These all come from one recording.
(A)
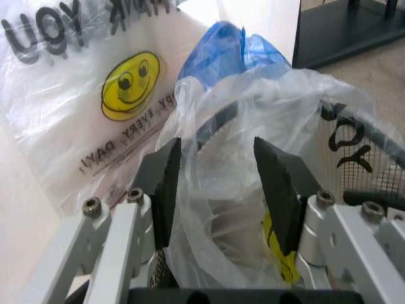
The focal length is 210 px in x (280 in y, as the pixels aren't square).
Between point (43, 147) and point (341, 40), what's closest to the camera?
Point (43, 147)

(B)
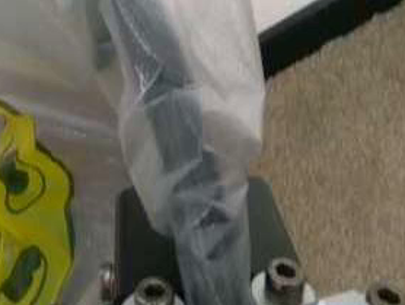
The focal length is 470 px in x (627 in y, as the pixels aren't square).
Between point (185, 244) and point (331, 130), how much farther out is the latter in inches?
16.9 inches

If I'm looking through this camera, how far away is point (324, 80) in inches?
21.7 inches

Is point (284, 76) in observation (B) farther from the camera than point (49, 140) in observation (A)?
Yes

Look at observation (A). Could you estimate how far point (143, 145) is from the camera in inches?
14.8 inches

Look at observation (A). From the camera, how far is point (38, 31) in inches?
9.3 inches

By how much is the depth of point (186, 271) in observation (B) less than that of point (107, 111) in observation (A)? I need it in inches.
8.5 inches

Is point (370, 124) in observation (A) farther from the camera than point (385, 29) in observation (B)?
No

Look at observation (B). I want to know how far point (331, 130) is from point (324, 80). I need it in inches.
2.0 inches

